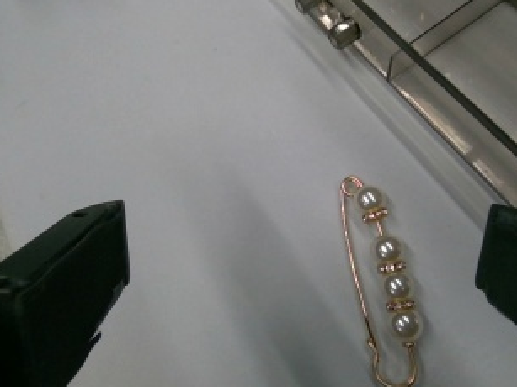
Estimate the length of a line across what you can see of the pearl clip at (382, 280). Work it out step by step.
True size ≈ 1.9 cm
Endpoints: (356, 286), (407, 275)
Size in the image = √((407 - 356)² + (286 - 275)²) = 52 px
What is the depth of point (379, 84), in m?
0.159
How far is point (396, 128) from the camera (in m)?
0.151
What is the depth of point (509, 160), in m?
0.126
